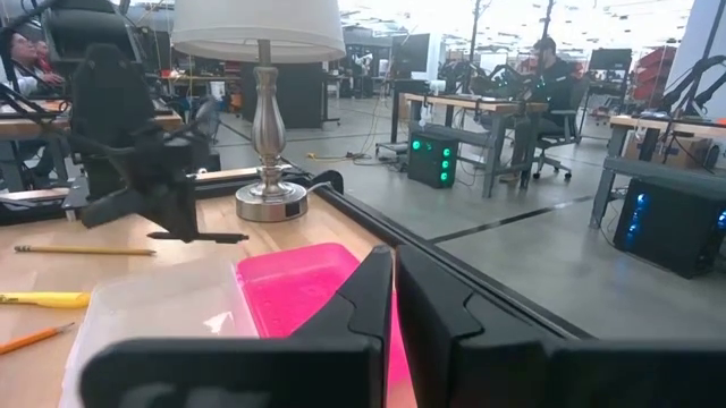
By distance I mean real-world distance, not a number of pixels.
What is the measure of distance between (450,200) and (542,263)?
113.8cm

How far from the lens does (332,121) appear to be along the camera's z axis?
5.46 metres

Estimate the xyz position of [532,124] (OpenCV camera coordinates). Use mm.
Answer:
(1531, -713, 3299)

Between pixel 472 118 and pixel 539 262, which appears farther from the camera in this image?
pixel 472 118

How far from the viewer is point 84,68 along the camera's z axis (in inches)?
12.71

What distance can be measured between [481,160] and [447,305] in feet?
13.07

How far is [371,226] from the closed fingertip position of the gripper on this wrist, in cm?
49.0

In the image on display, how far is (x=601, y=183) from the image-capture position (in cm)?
260.9

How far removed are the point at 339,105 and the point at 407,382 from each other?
5.54 meters

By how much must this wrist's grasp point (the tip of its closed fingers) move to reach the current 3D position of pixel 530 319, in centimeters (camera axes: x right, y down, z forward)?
(16.2, 10.1, 26.8)

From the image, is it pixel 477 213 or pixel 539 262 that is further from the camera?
pixel 477 213

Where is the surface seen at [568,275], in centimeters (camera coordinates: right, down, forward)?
(118.1, 41.8, 209.3)

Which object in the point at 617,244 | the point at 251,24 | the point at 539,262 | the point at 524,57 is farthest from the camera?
the point at 524,57

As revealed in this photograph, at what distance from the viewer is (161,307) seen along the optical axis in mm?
385

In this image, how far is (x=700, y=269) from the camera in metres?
2.13

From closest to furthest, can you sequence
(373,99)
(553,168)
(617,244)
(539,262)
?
(539,262)
(617,244)
(553,168)
(373,99)

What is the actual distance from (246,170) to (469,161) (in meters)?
3.11

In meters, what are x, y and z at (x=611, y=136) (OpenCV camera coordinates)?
(1.732, -0.462, 2.532)

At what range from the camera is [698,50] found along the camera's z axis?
3.61 meters

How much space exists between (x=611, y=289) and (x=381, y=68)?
4.16 meters

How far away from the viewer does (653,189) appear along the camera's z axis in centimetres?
222.1

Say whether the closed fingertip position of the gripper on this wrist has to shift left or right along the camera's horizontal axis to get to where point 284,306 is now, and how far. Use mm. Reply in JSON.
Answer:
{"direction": "left", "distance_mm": 95}

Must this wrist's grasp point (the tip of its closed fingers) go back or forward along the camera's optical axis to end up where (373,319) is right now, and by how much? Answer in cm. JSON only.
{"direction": "back", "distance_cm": 4.5}

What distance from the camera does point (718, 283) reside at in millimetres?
2068

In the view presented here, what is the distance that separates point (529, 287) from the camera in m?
1.98

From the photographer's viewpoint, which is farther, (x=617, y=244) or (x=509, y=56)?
(x=509, y=56)

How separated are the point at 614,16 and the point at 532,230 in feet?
11.47
